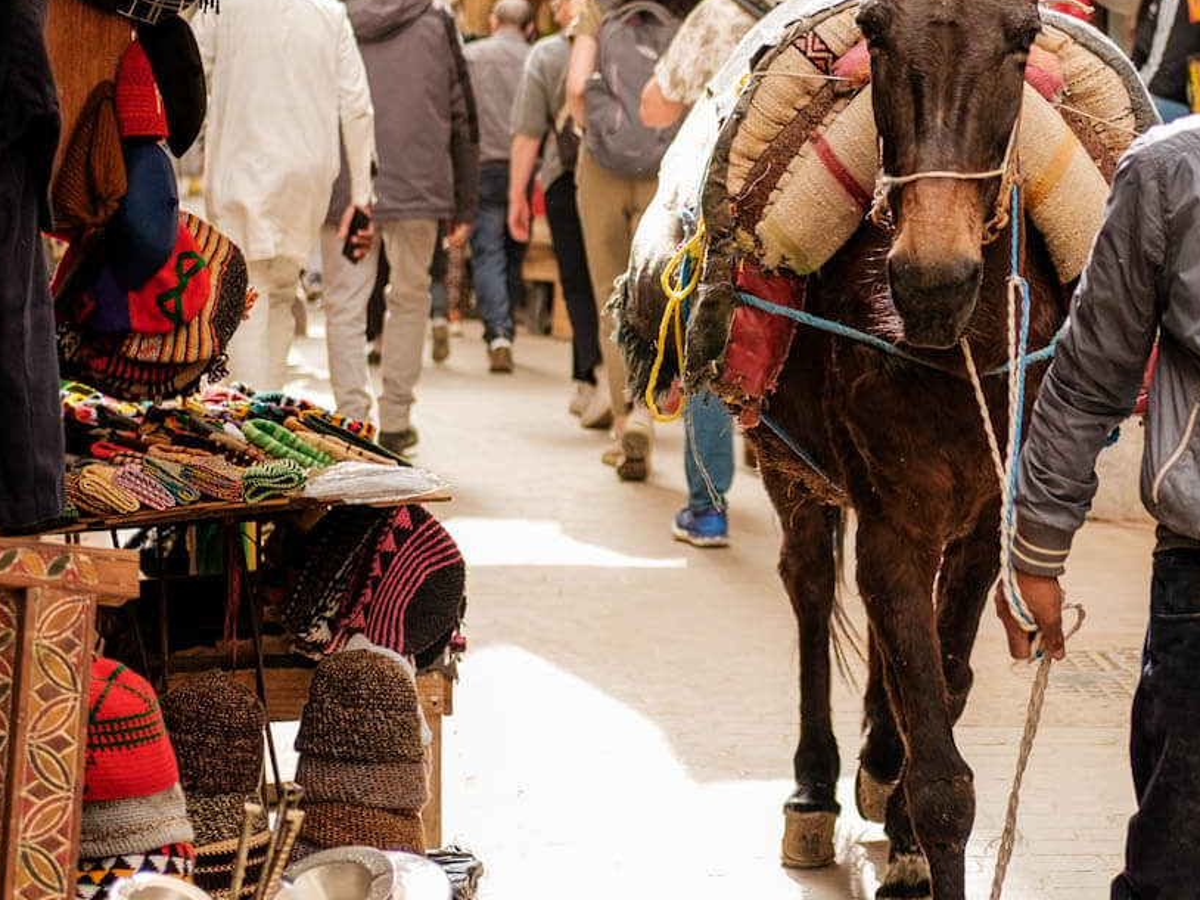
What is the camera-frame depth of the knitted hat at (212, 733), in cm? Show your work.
Opposite edges: (212, 671), (212, 795)
Real size across the line of sight ≈ 22.7 cm
Size in pixels = 795 - 671 = 124 px
Focal length ≈ 2110 px
Distance from the camera = focal length * real size / size in pixels = 2110 * 22.7 / 124 = 386.3 cm
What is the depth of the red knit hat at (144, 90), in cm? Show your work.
Opposite edges: (137, 40), (156, 140)
Real size across the line of sight ≈ 20.8 cm
Size in pixels = sqrt((156 - 137)^2 + (140 - 40)^2) = 102 px
Distance from the camera = focal length * real size / size in pixels = 2110 * 20.8 / 102 = 430.3 cm
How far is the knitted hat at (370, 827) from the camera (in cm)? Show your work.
Opposite edges: (303, 823), (422, 830)
Real size across the line of sight ≈ 22.2 cm
Size in pixels = sqrt((422 - 303)^2 + (830 - 823)^2) = 119 px
Distance from the camera = focal length * real size / size in pixels = 2110 * 22.2 / 119 = 393.6 cm
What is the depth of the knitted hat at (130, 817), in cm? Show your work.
Opposite edges: (80, 835), (187, 813)
Real size across the line of sight ≈ 17.6 cm
Size in pixels = sqrt((187 - 80)^2 + (835 - 813)^2) = 109 px
Distance from the camera = focal length * real size / size in pixels = 2110 * 17.6 / 109 = 340.7 cm
